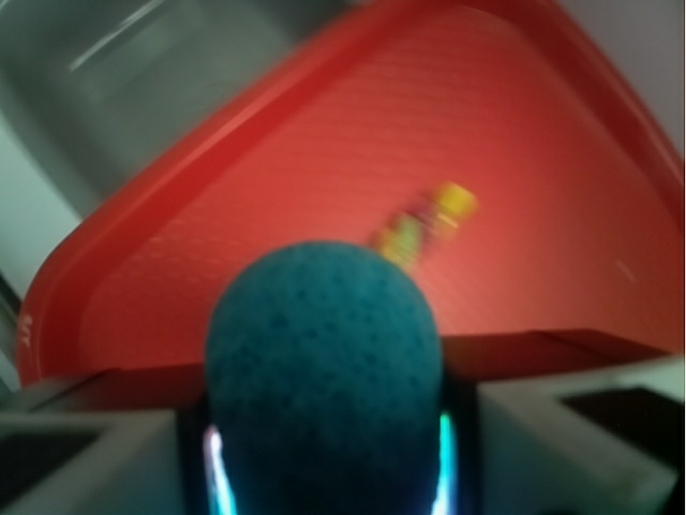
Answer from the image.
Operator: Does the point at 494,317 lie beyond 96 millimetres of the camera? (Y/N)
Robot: Y
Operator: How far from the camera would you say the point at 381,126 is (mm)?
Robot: Roughly 158 millimetres.
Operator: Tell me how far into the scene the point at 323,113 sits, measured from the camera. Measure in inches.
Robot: 6.2 inches or so.
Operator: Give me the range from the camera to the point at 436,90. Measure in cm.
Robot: Approximately 16.3 centimetres.
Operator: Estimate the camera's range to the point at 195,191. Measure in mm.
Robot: Looks like 147 millimetres.
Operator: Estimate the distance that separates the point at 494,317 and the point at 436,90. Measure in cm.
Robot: Looks like 10.7 centimetres.
